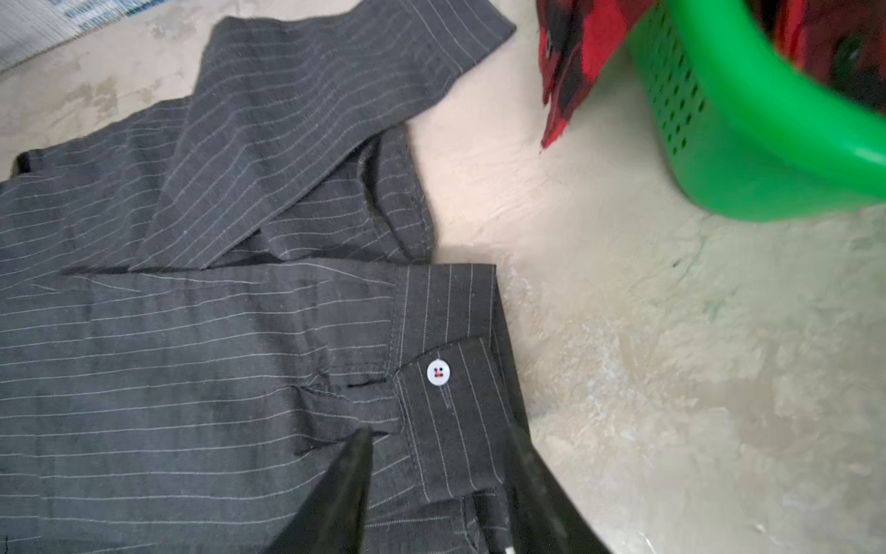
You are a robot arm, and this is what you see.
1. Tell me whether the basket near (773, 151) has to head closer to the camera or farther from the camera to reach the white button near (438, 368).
Farther
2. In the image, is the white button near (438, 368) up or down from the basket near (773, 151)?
Down
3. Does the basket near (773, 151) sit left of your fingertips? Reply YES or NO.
NO
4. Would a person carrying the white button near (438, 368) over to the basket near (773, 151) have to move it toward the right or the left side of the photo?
Right
